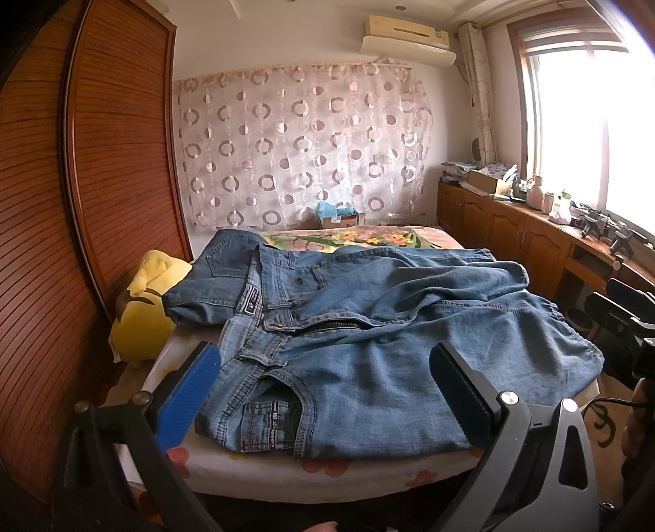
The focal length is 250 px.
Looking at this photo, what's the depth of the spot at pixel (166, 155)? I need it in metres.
The camera is 0.969 metres from the spot at pixel (166, 155).
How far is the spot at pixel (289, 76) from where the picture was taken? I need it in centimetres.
It's about 160.4 centimetres away.
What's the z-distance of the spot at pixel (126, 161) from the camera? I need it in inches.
I'd estimate 25.9 inches.
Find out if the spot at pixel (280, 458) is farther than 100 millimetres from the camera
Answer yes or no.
Yes
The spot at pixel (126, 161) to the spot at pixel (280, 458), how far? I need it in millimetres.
Around 1042 millimetres.
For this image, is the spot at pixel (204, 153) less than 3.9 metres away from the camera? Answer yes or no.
Yes
